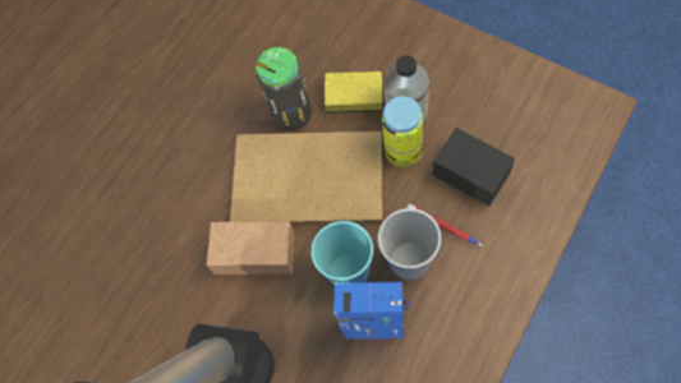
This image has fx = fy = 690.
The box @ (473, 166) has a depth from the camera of 1.048 m.
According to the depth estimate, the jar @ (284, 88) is 1.042 m from the camera.
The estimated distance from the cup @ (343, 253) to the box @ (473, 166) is 0.241 m.
